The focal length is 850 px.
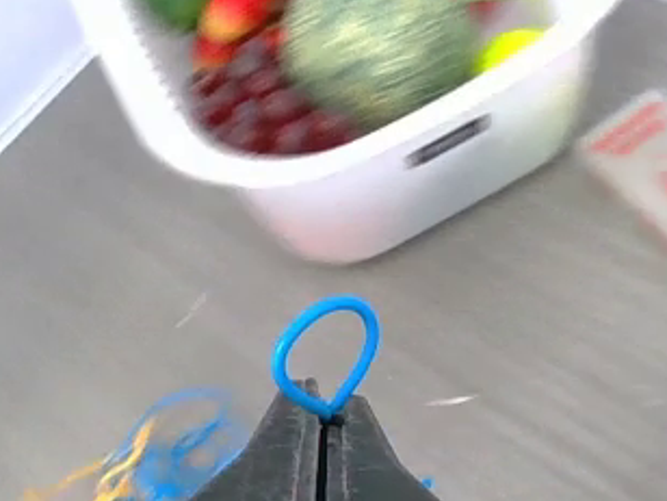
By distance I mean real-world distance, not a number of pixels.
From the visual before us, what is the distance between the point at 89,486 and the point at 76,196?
22.9cm

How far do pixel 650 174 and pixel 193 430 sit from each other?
1.048ft

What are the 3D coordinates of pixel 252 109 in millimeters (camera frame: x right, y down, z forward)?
(-48, -82, 504)

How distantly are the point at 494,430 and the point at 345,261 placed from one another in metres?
0.14

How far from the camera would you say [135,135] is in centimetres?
66.4

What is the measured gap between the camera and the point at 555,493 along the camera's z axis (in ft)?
1.49

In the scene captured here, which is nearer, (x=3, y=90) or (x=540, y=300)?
(x=540, y=300)

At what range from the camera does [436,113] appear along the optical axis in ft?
1.41

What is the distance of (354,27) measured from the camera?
0.50 metres

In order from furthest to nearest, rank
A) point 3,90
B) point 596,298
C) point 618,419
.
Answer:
point 3,90
point 596,298
point 618,419

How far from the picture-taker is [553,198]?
54.7 cm

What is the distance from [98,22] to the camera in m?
0.51

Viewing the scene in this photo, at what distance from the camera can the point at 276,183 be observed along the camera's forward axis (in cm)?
42.4

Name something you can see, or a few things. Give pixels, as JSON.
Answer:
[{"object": "blue cable", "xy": [328, 350]}]

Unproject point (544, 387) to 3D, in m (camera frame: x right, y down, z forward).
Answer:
(0.122, 0.079, 0.487)

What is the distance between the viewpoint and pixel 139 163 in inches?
25.49

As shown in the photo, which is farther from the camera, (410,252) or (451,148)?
(410,252)

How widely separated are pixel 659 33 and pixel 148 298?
1.302ft
